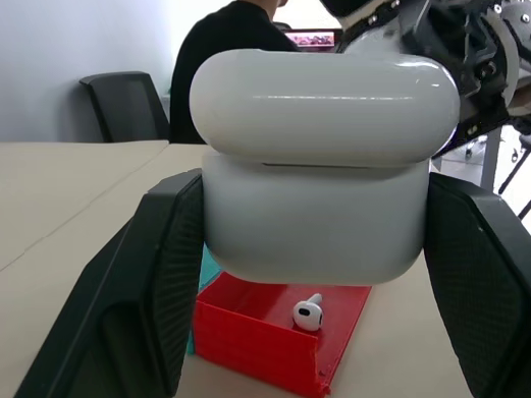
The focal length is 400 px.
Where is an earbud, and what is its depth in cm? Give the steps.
Location: (307, 313)
Edges: (293, 312), (322, 312)
Size in pixels = 322 - 293 = 29 px
Real size ~ 2.0 cm
Distance = focal length * real size / size in pixels = 400 * 2.0 / 29 = 27.6 cm
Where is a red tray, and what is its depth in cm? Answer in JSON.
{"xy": [248, 334], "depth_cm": 22.9}
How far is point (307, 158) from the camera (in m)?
0.082
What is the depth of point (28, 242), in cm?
42.5
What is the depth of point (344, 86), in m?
0.078
